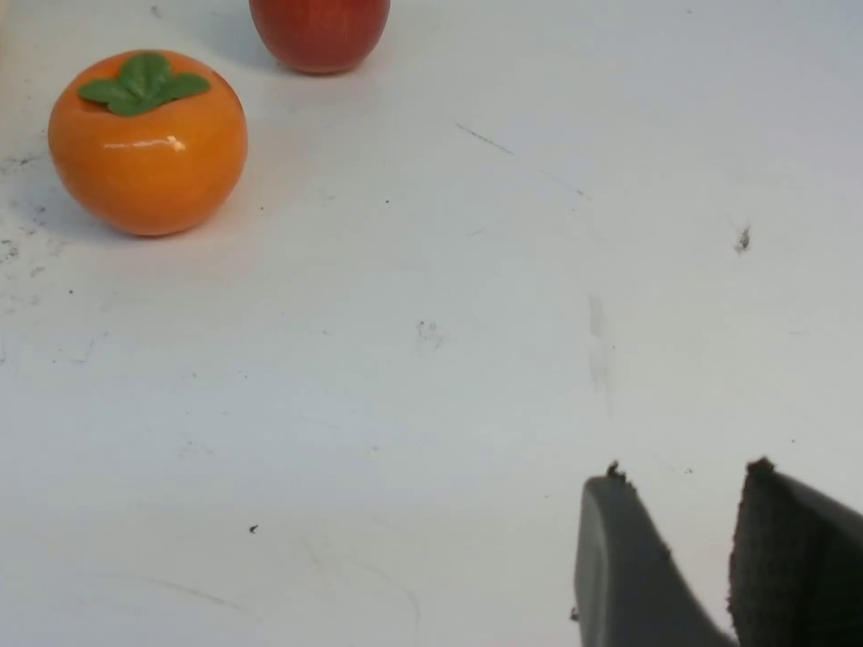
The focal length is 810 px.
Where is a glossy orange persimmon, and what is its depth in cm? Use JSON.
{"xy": [147, 164], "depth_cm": 32.5}
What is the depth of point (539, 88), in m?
0.47
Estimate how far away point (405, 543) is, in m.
0.25
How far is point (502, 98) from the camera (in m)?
0.46
